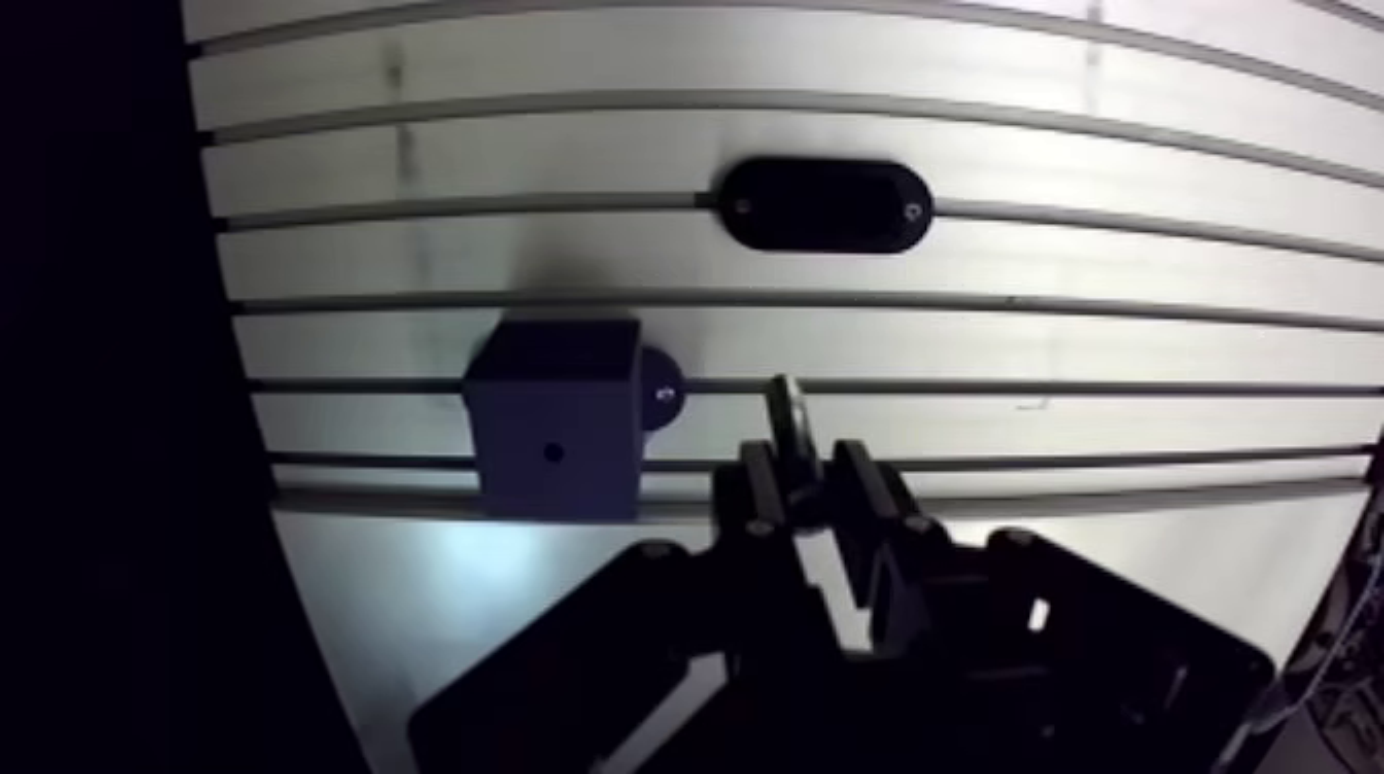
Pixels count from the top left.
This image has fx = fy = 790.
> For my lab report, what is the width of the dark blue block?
7.6 centimeters
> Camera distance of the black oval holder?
36.0 centimeters
